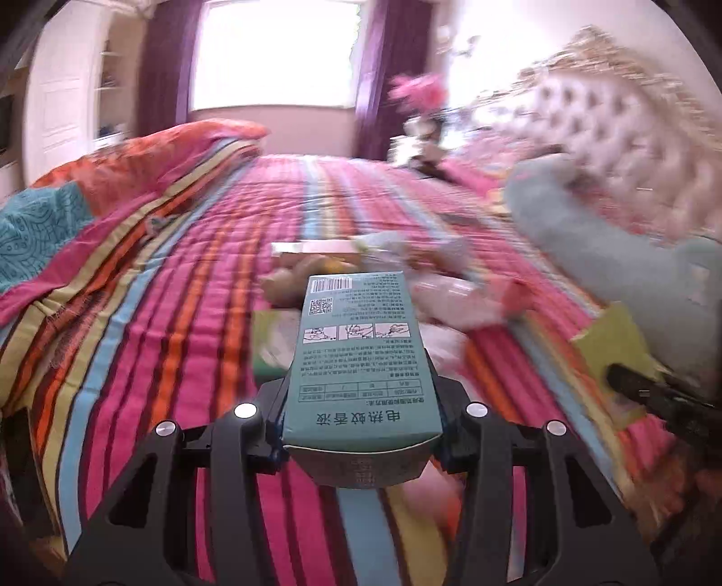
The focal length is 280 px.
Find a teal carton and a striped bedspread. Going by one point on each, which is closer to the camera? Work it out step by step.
Teal carton: at (362, 424), depth: about 7.4 cm
Striped bedspread: at (131, 332), depth: about 24.3 cm
Depths: 7.4 < 24.3
Closer to the camera: teal carton
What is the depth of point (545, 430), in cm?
6.2
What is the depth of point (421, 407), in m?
0.077
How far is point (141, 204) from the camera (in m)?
0.397
